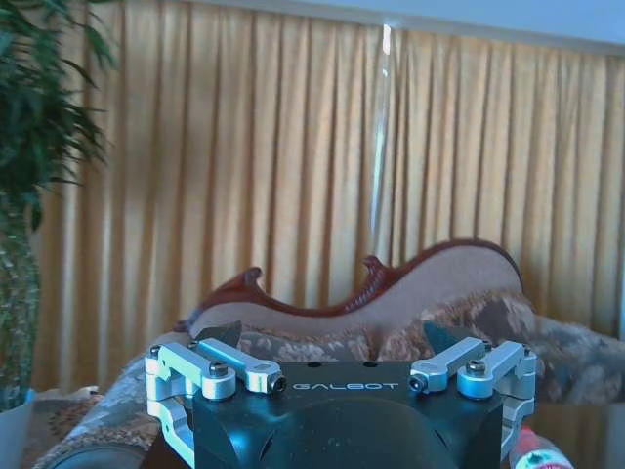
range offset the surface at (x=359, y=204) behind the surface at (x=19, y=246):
0.8m.
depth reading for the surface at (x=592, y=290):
2.6m.
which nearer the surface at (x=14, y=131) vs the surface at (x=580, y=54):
The surface at (x=14, y=131).
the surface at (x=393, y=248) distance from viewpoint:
2.4m.
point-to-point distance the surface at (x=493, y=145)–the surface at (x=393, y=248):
1.0m.
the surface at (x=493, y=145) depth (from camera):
2.5m.
